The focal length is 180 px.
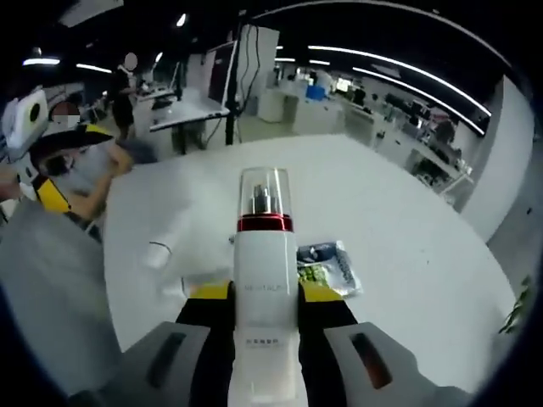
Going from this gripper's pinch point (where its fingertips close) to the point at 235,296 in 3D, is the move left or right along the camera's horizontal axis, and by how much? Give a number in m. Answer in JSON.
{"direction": "left", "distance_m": 0.030}

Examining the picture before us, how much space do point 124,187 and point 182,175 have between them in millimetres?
185

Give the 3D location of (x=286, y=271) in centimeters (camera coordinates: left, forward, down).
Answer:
(-1.0, 9.7, 3.8)

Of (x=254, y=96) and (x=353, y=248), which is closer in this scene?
(x=353, y=248)

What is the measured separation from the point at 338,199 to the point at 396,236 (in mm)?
190

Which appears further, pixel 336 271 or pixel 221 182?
pixel 221 182

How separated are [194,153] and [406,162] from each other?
7.340 ft

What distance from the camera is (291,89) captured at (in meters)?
2.800

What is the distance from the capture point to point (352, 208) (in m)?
0.432

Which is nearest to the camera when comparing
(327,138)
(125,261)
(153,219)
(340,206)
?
(125,261)

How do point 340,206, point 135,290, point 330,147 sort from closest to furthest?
point 135,290 → point 340,206 → point 330,147

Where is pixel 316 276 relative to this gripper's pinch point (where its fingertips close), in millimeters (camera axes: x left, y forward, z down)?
(-69, 144, 62)

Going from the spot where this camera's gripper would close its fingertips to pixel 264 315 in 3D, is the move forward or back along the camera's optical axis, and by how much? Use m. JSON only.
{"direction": "back", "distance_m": 0.043}

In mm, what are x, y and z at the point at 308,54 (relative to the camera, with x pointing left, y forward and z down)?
(-1088, 3501, -4054)

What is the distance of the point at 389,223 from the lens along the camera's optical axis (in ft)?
1.322

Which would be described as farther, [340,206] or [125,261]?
[340,206]

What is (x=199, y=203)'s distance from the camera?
14.93 inches

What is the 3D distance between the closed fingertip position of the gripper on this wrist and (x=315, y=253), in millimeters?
195

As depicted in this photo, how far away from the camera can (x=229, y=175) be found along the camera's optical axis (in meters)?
0.476

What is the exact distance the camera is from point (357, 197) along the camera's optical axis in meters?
0.473

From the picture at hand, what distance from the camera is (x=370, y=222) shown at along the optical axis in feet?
1.304

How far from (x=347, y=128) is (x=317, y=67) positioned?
3478mm

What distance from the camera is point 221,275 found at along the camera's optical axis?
231 millimetres

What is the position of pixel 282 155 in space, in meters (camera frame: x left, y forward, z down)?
(-0.050, 0.617, -0.174)

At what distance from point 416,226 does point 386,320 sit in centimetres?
34.1

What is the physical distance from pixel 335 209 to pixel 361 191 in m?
0.163

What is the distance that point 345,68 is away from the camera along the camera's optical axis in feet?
11.393
